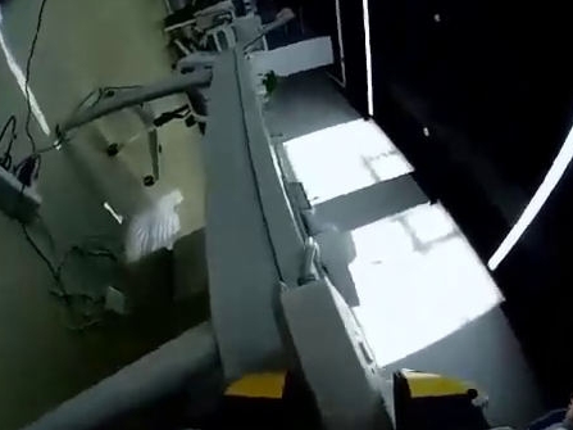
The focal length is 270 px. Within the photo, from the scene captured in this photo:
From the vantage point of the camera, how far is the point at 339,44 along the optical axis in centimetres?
452.4

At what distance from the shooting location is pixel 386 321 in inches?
97.43

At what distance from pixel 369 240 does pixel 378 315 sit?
3.047 ft

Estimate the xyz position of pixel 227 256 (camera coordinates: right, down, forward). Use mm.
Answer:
(-31, 20, 137)

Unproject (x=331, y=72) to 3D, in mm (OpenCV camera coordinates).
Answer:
(856, -3241, 5438)

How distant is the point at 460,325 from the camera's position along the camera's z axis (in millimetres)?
2182

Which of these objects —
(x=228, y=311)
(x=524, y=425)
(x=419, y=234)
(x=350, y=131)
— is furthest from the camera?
(x=350, y=131)

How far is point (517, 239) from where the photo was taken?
1.81 meters

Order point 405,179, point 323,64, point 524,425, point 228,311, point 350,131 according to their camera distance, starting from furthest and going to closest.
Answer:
point 323,64, point 350,131, point 405,179, point 524,425, point 228,311

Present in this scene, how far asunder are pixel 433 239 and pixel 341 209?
1.23m

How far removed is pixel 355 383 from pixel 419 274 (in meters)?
3.03

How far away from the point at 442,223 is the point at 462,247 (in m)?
0.40

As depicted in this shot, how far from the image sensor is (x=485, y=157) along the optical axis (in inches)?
91.41

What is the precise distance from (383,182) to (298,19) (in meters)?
4.20

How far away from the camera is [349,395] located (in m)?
0.08

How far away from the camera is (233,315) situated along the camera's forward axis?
0.388 ft

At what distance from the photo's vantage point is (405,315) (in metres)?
2.45

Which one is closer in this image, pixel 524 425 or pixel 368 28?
pixel 524 425

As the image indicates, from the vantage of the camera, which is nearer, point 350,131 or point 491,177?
point 491,177

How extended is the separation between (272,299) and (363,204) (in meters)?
3.42

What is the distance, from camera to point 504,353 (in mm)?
1821

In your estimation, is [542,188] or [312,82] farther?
[312,82]

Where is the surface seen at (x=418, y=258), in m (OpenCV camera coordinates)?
(1.509, 0.487, 2.796)
